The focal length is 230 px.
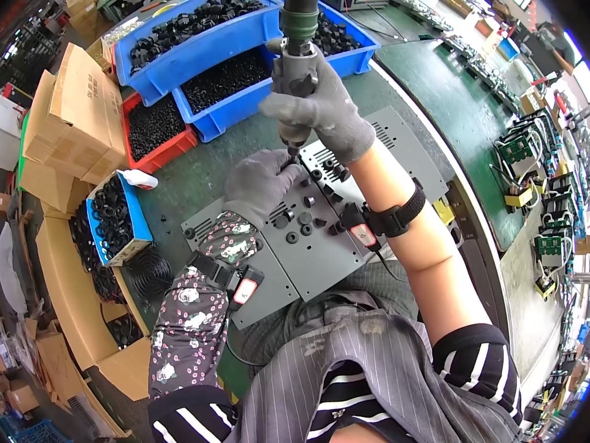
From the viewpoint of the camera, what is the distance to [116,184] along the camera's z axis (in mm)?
340

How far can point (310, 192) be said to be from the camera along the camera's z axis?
359 mm

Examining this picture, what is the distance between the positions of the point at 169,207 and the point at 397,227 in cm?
36.7

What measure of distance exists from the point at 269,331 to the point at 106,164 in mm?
480

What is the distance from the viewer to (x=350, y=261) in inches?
13.63

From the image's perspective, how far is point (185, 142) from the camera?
346mm

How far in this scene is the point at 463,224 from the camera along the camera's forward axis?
0.44 meters

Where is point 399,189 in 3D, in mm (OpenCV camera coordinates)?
(116, -35, 232)

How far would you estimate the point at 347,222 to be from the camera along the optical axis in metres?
0.29

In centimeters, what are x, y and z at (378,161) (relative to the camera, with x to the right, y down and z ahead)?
(8.8, -6.3, 22.1)

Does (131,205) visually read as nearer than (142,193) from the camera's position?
Yes

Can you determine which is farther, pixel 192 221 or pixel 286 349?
pixel 192 221

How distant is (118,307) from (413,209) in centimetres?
84.2

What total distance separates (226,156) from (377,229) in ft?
0.91

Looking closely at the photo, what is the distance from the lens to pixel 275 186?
312 mm

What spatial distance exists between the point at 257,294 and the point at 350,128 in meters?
0.27

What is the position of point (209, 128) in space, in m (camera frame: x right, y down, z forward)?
(-0.146, -0.162, 0.350)

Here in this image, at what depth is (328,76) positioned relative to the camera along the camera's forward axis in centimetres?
18.4

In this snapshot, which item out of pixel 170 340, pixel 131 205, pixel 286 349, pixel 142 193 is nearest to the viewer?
pixel 170 340

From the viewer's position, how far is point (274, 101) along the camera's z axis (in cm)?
16.6

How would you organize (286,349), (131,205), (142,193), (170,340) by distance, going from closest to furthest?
(170,340) → (286,349) → (131,205) → (142,193)

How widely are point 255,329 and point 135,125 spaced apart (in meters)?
0.51
